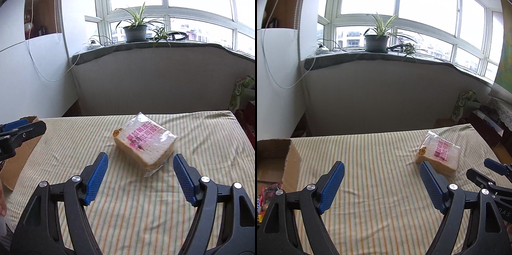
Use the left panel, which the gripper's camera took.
1. From the camera's point of view, is the striped tablecloth seen at column 158, row 206 or point column 143, row 150 farther away?
Point column 143, row 150
2. Which sits further from the lens, point column 159, row 49 or point column 149, row 171?
Point column 159, row 49
3. So how far away from us is point column 219, row 98 in this picture? Use m. Roughly is fine.
Around 0.61m
4. The potted plant seen at column 135, row 29 vs point column 143, row 107: is the first one nearer the camera? True or false?
True
5. Pick the farther one: point column 76, row 123 or point column 40, row 100.
Point column 40, row 100
